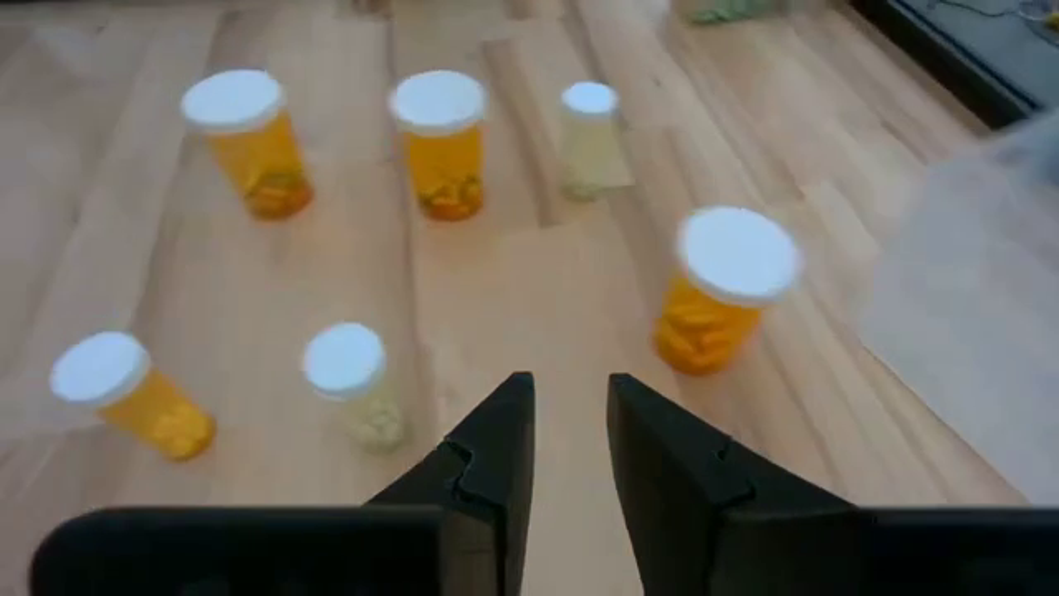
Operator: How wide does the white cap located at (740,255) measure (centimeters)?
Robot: About 4.4 cm.
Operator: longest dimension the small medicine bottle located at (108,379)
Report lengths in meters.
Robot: About 0.064 m.
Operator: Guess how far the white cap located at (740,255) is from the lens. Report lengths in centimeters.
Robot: About 20.1 cm.
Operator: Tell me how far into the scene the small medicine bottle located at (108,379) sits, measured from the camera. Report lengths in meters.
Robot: About 0.173 m.
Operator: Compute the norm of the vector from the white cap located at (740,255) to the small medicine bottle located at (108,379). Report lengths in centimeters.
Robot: About 22.3 cm.
